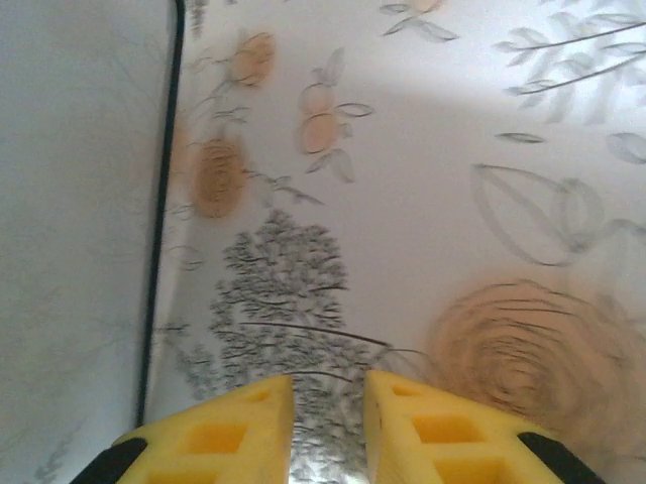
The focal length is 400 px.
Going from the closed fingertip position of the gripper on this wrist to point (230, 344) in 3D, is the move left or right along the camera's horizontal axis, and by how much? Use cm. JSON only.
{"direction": "left", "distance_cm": 3.1}

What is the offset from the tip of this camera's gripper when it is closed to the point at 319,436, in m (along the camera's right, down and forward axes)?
(-0.003, 0.015, 0.009)

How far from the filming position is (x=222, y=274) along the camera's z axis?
0.418ft

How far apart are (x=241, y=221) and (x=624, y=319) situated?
0.099 m

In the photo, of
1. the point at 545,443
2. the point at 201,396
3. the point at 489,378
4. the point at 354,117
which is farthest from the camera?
the point at 201,396

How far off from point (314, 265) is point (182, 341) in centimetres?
6.3

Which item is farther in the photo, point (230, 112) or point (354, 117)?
point (230, 112)

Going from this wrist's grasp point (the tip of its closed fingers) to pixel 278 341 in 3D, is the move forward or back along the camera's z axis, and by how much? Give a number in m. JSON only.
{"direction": "forward", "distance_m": 0.019}

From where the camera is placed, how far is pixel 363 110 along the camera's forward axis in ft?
0.331

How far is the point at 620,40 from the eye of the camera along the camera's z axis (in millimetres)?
71

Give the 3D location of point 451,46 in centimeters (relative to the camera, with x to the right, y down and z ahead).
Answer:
(2.9, -4.4, 8.9)

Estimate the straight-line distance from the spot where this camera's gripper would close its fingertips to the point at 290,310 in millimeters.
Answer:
27

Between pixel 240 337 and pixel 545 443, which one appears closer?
pixel 545 443

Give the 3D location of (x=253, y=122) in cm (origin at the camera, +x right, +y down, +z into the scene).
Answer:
(-2.3, -3.7, 12.4)

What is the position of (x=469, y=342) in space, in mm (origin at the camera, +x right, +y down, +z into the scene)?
(30, 21, 83)

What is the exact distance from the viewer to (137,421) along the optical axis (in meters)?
0.148

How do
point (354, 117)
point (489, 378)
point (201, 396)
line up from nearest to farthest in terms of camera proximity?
point (489, 378), point (354, 117), point (201, 396)

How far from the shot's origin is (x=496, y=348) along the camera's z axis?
80mm

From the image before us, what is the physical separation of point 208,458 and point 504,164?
7.6cm

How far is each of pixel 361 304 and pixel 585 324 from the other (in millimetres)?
47

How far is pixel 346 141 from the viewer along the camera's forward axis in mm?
104

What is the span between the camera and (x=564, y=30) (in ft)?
0.250

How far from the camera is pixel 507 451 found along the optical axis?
5.8 cm

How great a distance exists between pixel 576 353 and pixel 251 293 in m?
0.084

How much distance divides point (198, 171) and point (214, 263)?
3.4 centimetres

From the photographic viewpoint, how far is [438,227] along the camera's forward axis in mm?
88

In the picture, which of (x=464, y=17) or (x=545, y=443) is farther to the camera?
(x=464, y=17)
